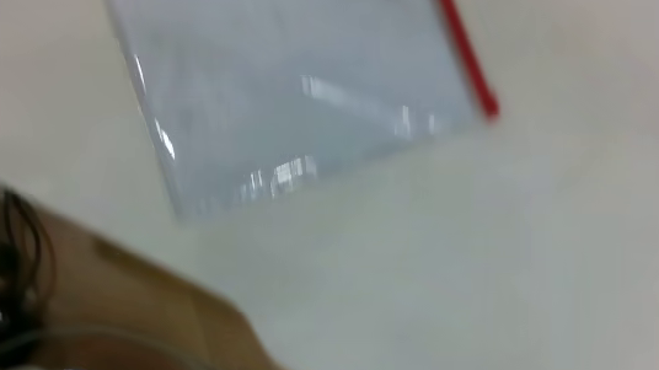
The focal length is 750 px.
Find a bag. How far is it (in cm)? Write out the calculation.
Location: (280, 89)
Endpoints: (140, 103), (451, 0)
Size in the image = sqrt((451 - 140)**2 + (103 - 0)**2) = 328 px
Physical size ~ 23.3 cm
Distance = focal length * physical size / size in the image = 750 * 23.3 / 328 = 53.3 cm
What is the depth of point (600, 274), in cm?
50.0
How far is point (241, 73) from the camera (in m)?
0.54
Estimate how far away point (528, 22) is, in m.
0.53
